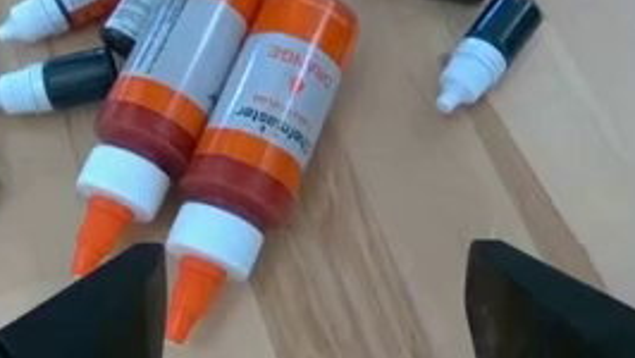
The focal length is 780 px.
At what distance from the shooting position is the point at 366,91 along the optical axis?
27.8 centimetres

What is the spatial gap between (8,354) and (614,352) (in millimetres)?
56

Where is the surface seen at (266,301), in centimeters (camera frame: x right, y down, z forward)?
(-1.7, 3.9, 24.9)

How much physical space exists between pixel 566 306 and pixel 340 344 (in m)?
0.164

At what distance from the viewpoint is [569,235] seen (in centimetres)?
25.8

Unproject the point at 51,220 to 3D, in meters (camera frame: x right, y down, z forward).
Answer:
(-0.092, 0.014, 0.259)

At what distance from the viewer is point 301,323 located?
0.247m

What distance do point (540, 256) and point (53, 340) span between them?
20.6 cm

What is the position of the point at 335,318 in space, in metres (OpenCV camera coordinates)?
(0.005, 0.044, 0.248)

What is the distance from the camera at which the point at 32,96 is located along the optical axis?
0.261m

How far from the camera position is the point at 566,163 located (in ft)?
0.878

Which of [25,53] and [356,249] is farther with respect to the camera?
[25,53]

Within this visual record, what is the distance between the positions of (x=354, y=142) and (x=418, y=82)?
0.033m

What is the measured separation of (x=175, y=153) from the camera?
0.785 feet

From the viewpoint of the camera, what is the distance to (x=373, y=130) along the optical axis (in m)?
0.273

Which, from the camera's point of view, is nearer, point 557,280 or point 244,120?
point 557,280

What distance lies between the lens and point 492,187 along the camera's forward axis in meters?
0.264

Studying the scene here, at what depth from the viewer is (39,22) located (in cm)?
27.3

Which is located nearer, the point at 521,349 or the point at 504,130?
the point at 521,349

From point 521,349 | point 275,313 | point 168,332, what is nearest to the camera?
point 521,349

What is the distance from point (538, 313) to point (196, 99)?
0.174 m

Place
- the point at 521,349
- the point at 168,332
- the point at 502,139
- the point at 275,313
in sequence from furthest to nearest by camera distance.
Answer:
the point at 502,139
the point at 275,313
the point at 168,332
the point at 521,349

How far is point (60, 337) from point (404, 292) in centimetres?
18.5
